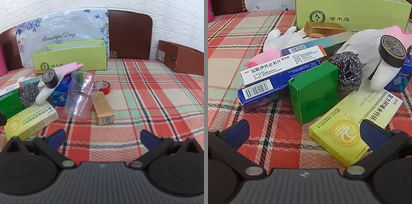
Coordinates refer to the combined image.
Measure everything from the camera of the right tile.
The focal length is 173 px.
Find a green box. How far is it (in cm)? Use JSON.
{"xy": [312, 92], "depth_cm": 19.4}
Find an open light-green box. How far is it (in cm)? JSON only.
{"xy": [351, 11], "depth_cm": 35.5}
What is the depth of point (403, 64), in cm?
21.3
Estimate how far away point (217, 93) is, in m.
0.251
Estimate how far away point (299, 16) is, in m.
0.370
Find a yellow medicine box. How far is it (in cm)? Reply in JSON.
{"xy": [353, 126], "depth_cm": 18.6}
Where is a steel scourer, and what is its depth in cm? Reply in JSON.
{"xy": [346, 70], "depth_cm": 20.8}
